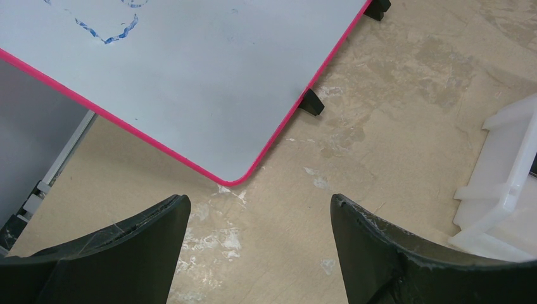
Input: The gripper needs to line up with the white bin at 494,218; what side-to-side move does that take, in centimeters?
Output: Should be 20.1 centimeters to the right.
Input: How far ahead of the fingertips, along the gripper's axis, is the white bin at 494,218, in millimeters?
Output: Roughly 35 millimeters ahead of the tips.
